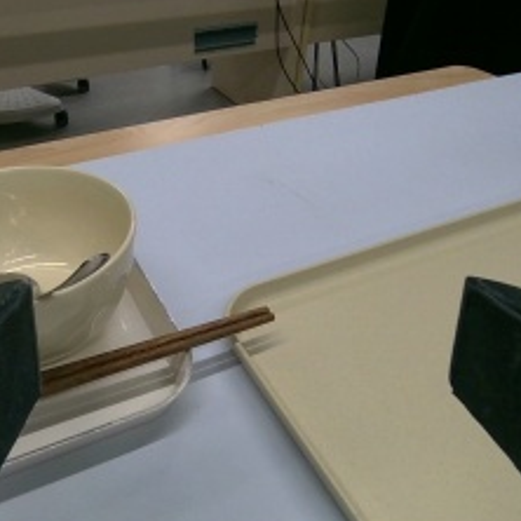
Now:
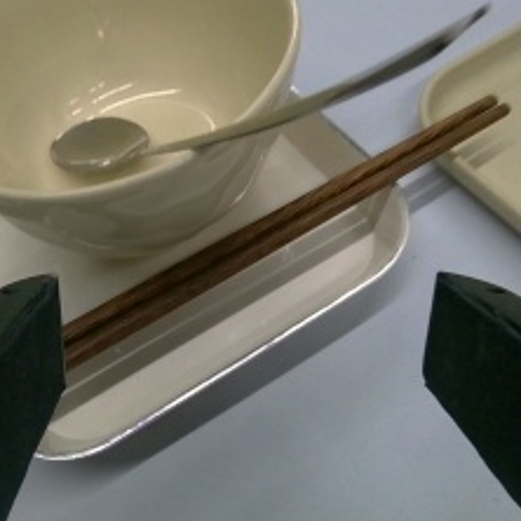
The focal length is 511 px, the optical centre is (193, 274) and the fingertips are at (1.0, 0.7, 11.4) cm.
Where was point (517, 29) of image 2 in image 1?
[310, 267]
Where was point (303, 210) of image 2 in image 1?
[120, 356]
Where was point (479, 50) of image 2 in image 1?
[282, 276]
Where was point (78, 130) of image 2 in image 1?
out of view
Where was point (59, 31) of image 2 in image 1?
out of view
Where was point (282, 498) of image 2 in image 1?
out of view
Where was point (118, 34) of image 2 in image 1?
[30, 222]
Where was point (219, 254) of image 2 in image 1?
[53, 375]
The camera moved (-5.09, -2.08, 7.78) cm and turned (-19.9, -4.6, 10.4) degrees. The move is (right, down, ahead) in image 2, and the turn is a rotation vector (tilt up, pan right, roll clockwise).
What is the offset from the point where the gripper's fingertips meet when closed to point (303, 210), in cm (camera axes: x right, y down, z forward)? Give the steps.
Match in image 1: (120, 356)
Lens distortion: small
Corrected for the turn = (120, 356) rotated by (19.9, 4.6, -10.4) degrees = (161, 186)
Shift in x = 161 - 303 = -142 px
Pixels from centre = 161 - 193 = -32 px
Depth = (focal length · move right - pixels from centre · move ahead) / shift = (511 · (-5.09) - (-32) · 7.78) / (-142) = (-2600.99 - (-248.96)) / (-142) = -2352.03 / (-142) = 16.6 cm
Right of the camera = (x - centre x) · depth / focal length = (303 - 193) · 16.6 / 511 = 3.6 cm
Down from the camera = (y - centre y) · depth / focal length = (210 - 274) · 16.6 / 511 = -2.1 cm
From the fingertips = (right, down, depth) - fingertips = (3.6, -2.1, 16.6) - (1.0, 0.7, 11.4) = (2.6, -2.8, 5.2) cm
Is that point where the fingertips would close? no
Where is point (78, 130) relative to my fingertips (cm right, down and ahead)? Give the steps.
Match in image 1: out of view, so can't triangulate
Estimated depth ≈ 20.9 cm
Right of the camera = (x - centre x) · depth / focal length = (78 - 193) · 20.9 / 511 = -4.7 cm
Down from the camera = (y - centre y) · depth / focal length = (130 - 274) · 20.9 / 511 = -5.9 cm
From the fingertips = (right, down, depth) - fingertips = (-4.7, -5.9, 20.9) - (1.0, 0.7, 11.4) = (-5.7, -6.6, 9.5) cm
Is that point where the fingertips would close? no
